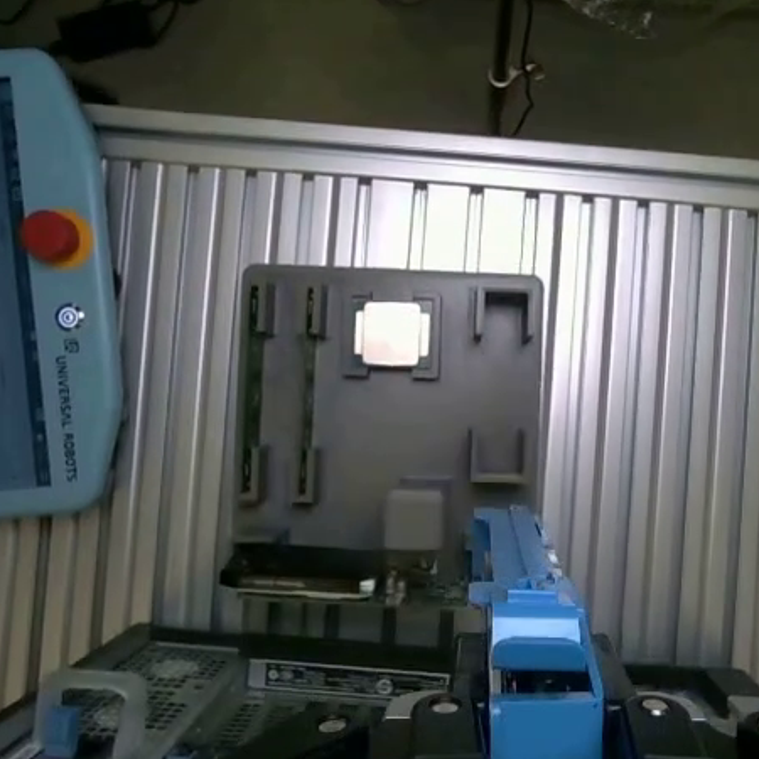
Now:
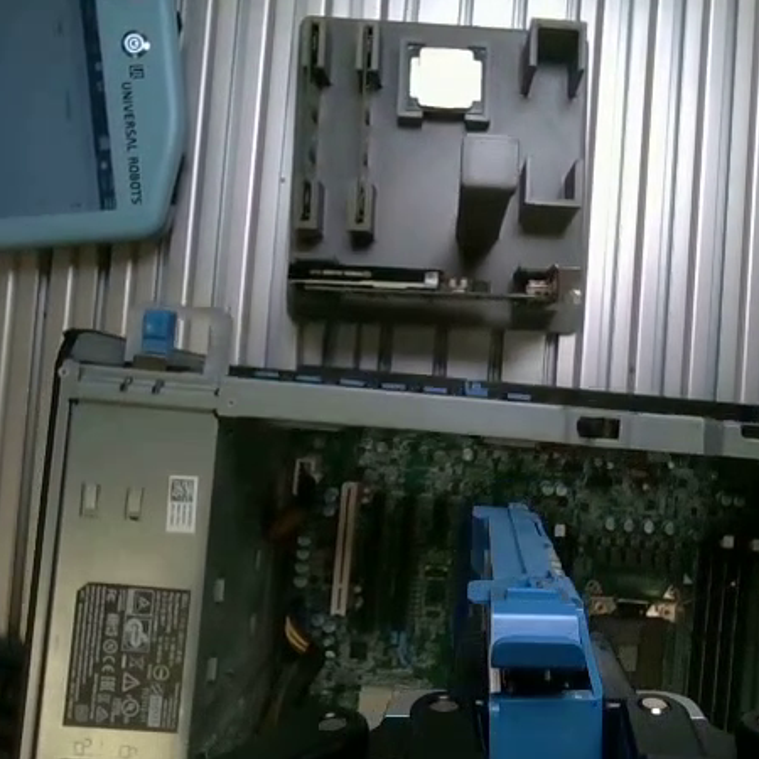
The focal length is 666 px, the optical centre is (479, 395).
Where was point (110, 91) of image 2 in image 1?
[44, 366]
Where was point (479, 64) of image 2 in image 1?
[427, 317]
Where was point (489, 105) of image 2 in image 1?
[438, 357]
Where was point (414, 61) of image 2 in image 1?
[358, 315]
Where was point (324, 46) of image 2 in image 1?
[265, 305]
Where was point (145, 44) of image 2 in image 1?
[80, 317]
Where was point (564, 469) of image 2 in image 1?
hidden
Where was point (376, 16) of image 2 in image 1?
[323, 258]
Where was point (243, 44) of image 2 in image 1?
[186, 292]
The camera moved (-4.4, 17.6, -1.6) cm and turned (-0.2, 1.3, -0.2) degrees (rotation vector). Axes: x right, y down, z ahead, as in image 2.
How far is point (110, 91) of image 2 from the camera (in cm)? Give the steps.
In image 1: (44, 366)
Lens distortion: small
With the camera's turn undone = (44, 366) rotated by (0.2, -1.3, 0.2) degrees = (22, 362)
Disparity in y = 362 - 91 = 271 px
Pixels from centre = 362 - 395 = -33 px
Depth = (focal length * move down - pixels from centre * move ahead) / disparity = (666 * 17.6 - (-33) * (-1.6)) / 271 = (11721.6 - 52.8) / 271 = 11668.8 / 271 = 43.1 cm
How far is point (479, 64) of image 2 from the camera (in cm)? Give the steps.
In image 1: (427, 317)
Lens distortion: small
With the camera's turn undone = (427, 317) rotated by (0.2, -1.3, 0.2) degrees = (412, 314)
Disparity in y = 314 - 64 = 250 px
Pixels from centre = 314 - 395 = -81 px
Depth = (focal length * move down - pixels from centre * move ahead) / disparity = (666 * 17.6 - (-81) * (-1.6)) / 250 = (11721.6 - 129.6) / 250 = 11592 / 250 = 46.4 cm
